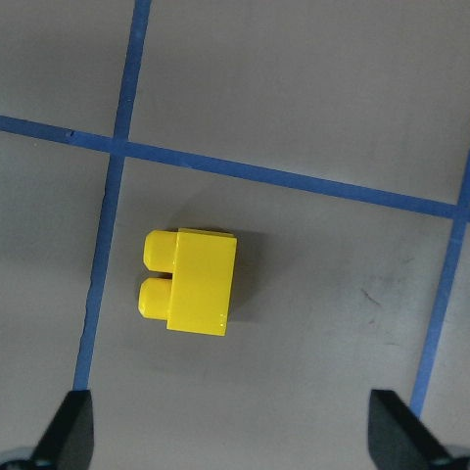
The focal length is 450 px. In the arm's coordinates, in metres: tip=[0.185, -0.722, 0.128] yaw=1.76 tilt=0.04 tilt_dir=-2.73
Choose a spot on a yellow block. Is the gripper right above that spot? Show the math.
Yellow block: pixel (192, 299)
Going straight down, the gripper lands at: (221, 313)
Gap right in the image ≈ -0.017 m
Gap up in the image ≈ 0.010 m
Image right, in the arm's axes = (cos(yaw), sin(yaw)) = (cos(1.76), sin(1.76)) = (-0.188, 0.982)
Image up, in the arm's axes = (-sin(yaw), cos(yaw)) = (-0.982, -0.188)
Move = gap right * image right + gap up * image up = -0.017 * (-0.188, 0.982) + 0.010 * (-0.982, -0.188) = (-0.007, -0.019) m
Target = tip + move = (0.185, -0.722) + (-0.007, -0.019) = (0.178, -0.741) m
Length of the move = sqrt((-0.007)^2 + (-0.019)^2) = 0.02025 m
Lined up (within 0.02 m)? 0.02025 >= 0.02, so no
